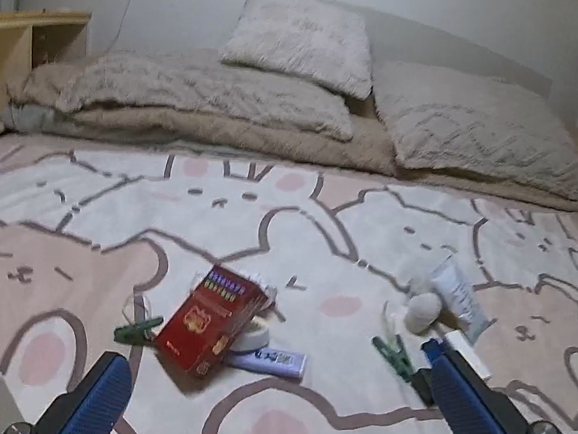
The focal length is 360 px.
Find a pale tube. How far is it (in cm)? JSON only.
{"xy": [273, 361], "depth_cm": 28.5}
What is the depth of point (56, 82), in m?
0.666
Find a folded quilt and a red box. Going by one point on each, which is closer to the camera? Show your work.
Folded quilt: at (188, 97), depth ≈ 68.9 cm
Red box: at (211, 328), depth ≈ 26.6 cm
Comparison: 26.6 < 68.9
Closer: red box
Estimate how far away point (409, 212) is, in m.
0.593
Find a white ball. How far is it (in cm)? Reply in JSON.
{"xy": [422, 310], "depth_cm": 34.1}
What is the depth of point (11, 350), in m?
0.248
